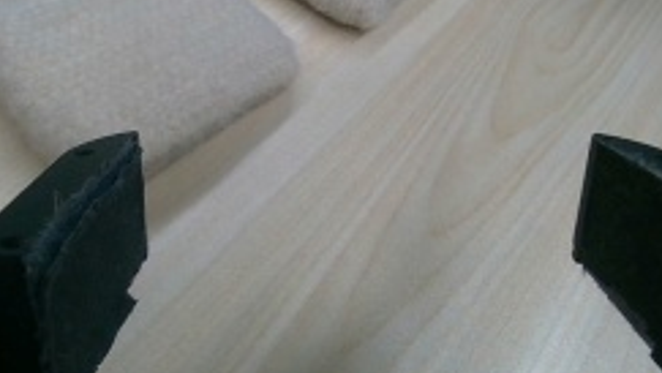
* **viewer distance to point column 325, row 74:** 7.1 inches
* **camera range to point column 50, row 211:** 2.7 inches
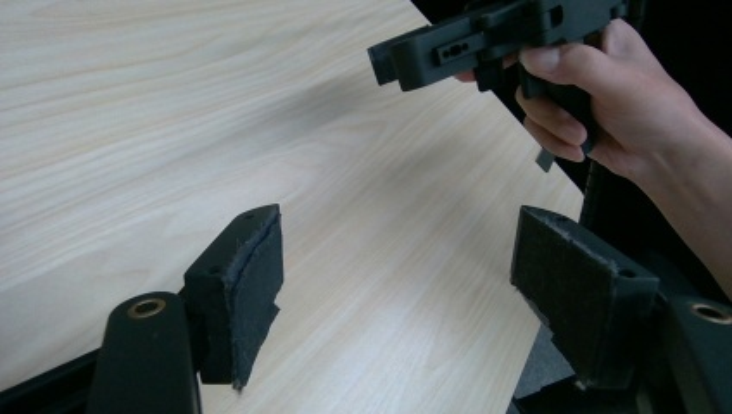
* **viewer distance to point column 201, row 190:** 9.5 inches
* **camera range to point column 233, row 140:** 10.6 inches
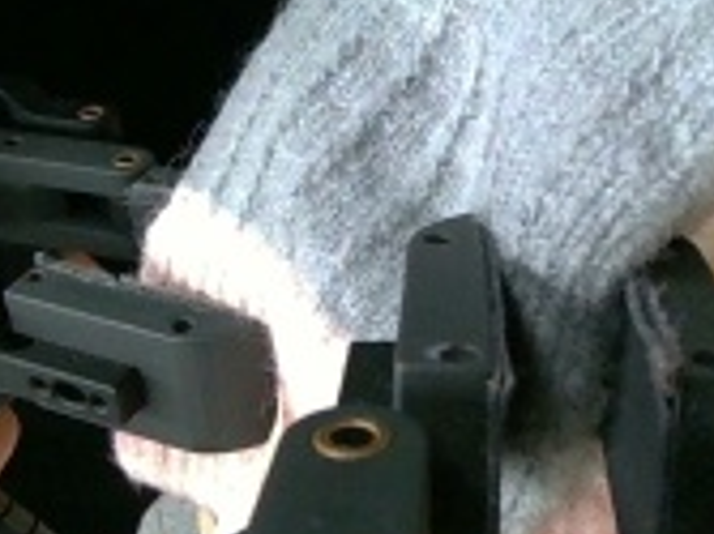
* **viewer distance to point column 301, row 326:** 5.5 inches
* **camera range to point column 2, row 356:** 5.7 inches
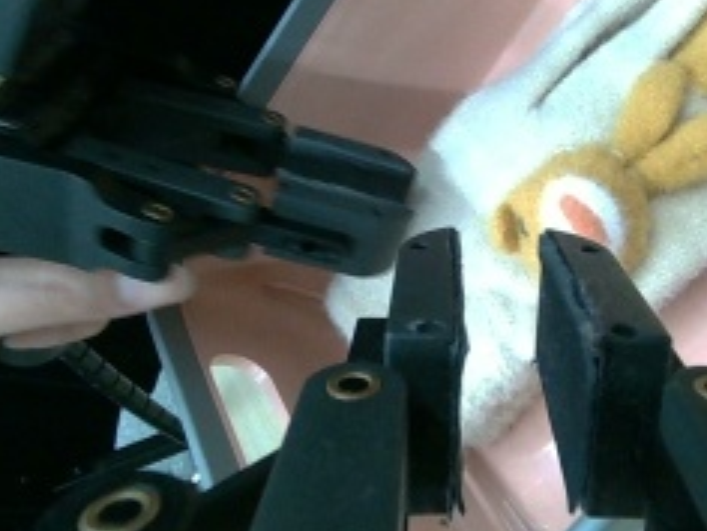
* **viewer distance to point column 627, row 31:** 7.4 inches
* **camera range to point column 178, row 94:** 8.1 inches
